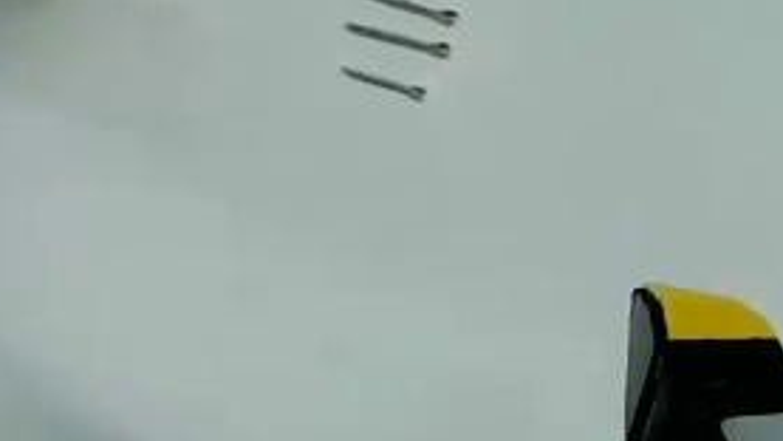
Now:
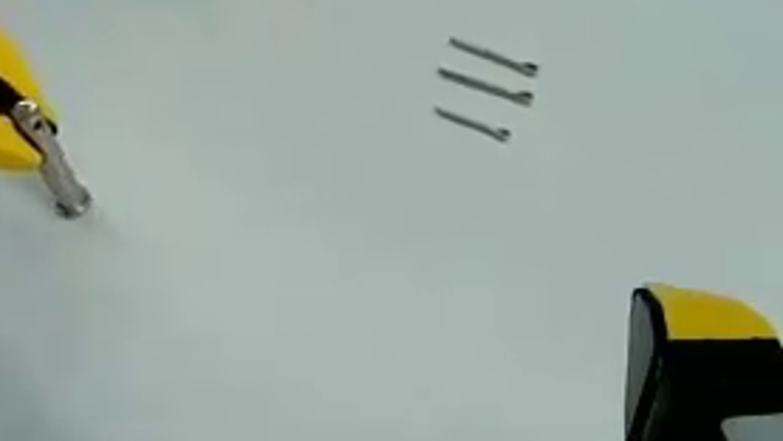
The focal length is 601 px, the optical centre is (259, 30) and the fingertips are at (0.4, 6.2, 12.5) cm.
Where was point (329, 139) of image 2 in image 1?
[229, 109]
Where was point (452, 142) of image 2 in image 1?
[363, 103]
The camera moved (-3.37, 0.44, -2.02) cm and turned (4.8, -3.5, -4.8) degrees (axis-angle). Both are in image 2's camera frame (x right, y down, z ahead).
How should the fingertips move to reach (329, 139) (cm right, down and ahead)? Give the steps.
In image 1: (229, 109)
Lens distortion: small
Without the rotation = (229, 109) rotated by (-4.8, 3.5, 4.8) degrees = (257, 159)
Parallax in x = 257 − 329 = -72 px
Pixels from centre = 257 − 259 = -2 px
Depth = (focal length × move right − pixels from centre × move ahead) / parallax = (601 × (-3.37) − (-2) × (-2.02)) / (-72) = (-2025.37 − 4.04) / (-72) = -2029.41 / (-72) = 28.2 cm
Right of the camera = (x − centre x) × depth / focal length = (329 − 259) × 28.2 / 601 = 3.3 cm
Down from the camera = (y − centre y) × depth / focal length = (139 − 30) × 28.2 / 601 = 5.1 cm
Offset = (right, down, depth) − fingertips = (3.3, 5.1, 28.2) − (0.4, 6.2, 12.5) = (2.9, -1.1, 15.7) cm
Is that point where the fingertips would close? no
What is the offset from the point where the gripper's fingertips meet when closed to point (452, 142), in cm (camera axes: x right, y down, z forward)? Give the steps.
In image 1: (363, 103)
Lens distortion: too large to triangulate
Estimated depth ≈ 26.8 cm
Right of the camera ≈ 9.0 cm
Down from the camera ≈ 5.3 cm
Offset = (right, down, depth) − fingertips = (9.0, 5.3, 26.8) − (0.4, 6.2, 12.5) = (8.6, -0.9, 14.3) cm
Is that point where the fingertips would close? no
